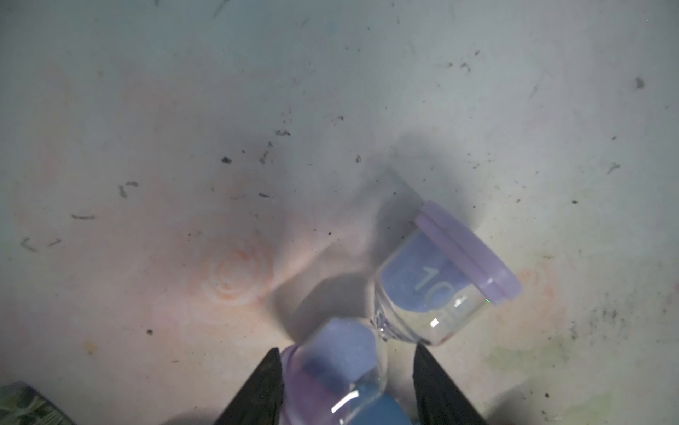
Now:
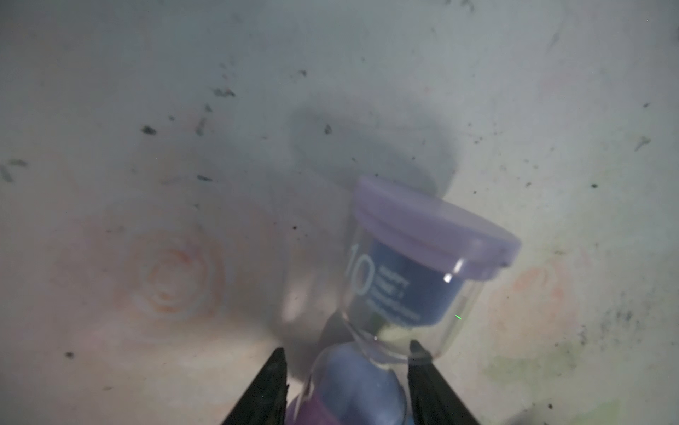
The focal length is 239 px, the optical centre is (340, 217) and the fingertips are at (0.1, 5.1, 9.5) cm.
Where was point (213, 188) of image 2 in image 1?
[269, 203]
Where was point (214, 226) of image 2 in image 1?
[268, 232]
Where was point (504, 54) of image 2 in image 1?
[495, 101]
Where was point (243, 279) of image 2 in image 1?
[287, 273]
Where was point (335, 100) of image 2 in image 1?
[364, 137]
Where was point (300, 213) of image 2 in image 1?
[334, 222]
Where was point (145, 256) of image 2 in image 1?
[214, 254]
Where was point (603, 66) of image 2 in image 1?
[576, 109]
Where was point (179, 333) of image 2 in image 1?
[234, 317]
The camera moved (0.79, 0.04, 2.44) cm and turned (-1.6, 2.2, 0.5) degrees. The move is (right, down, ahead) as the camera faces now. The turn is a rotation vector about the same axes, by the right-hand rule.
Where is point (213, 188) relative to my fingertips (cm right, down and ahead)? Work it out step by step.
Same point in image 1: (269, 203)
Lens distortion: small
Without the rotation = (269, 203) rotated by (1.6, -2.2, -0.5) degrees = (259, 197)
Disparity in x = 259 - 213 = 46 px
Pixels from centre = 259 - 340 = -81 px
Depth = (focal length * move right - pixels from centre * move ahead) / disparity = (239 * 0.79 - (-81) * 2.44) / 46 = (188.81 - (-197.64)) / 46 = 386.45 / 46 = 8.4 cm
Right of the camera = (x - centre x) * depth / focal length = (213 - 340) * 8.4 / 239 = -4.5 cm
Down from the camera = (y - centre y) * depth / focal length = (188 - 217) * 8.4 / 239 = -1.0 cm
Offset = (right, down, depth) - fingertips = (-4.5, -1.0, 8.4) - (0.1, 5.1, 9.5) = (-4.6, -6.1, -1.1) cm
Between the fingers? no
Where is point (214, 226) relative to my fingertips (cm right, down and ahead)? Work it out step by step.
Same point in image 1: (268, 232)
Lens distortion: small
Without the rotation = (268, 232) rotated by (1.6, -2.2, -0.5) degrees = (258, 226)
Disparity in x = 258 - 214 = 44 px
Pixels from centre = 258 - 340 = -82 px
Depth = (focal length * move right - pixels from centre * move ahead) / disparity = (239 * 0.79 - (-82) * 2.44) / 44 = (188.81 - (-200.08)) / 44 = 388.89 / 44 = 8.8 cm
Right of the camera = (x - centre x) * depth / focal length = (214 - 340) * 8.8 / 239 = -4.6 cm
Down from the camera = (y - centre y) * depth / focal length = (226 - 217) * 8.8 / 239 = 0.3 cm
Offset = (right, down, depth) - fingertips = (-4.6, 0.3, 8.8) - (0.1, 5.1, 9.5) = (-4.7, -4.8, -0.7) cm
Between the fingers? no
